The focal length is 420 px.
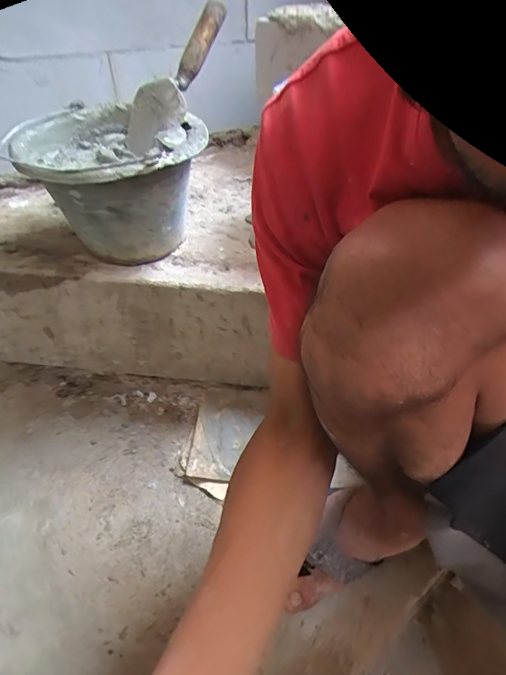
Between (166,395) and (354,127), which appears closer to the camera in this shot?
(354,127)

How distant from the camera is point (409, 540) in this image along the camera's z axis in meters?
0.501

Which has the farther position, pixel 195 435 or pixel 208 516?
pixel 195 435

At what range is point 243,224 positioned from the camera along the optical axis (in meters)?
0.718

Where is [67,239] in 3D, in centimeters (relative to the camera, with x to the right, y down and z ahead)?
(-30.9, -16.3, 70.7)

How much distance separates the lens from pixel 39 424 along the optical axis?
69.7cm

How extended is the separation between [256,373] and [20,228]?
1.552ft

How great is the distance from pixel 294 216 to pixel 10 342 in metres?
0.635

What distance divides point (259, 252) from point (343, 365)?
0.577 feet

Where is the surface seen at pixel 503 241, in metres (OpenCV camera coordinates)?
(0.113, -0.043, 0.188)

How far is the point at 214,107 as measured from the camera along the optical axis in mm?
1060

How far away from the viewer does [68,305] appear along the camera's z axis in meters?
0.651

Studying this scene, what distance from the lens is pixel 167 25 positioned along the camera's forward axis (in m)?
0.904

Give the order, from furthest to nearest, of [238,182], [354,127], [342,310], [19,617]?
[238,182]
[19,617]
[354,127]
[342,310]

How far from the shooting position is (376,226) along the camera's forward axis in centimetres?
21.7

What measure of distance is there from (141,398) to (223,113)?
0.786 metres

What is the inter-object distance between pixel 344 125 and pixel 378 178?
0.136 feet

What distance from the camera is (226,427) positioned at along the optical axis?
0.653m

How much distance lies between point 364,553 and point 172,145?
0.559 meters

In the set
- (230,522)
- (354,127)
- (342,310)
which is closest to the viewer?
(342,310)

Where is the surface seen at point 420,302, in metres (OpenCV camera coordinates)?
(0.077, -0.016, 0.193)

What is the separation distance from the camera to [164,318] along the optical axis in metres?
0.638

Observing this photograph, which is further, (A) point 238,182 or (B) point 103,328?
(A) point 238,182
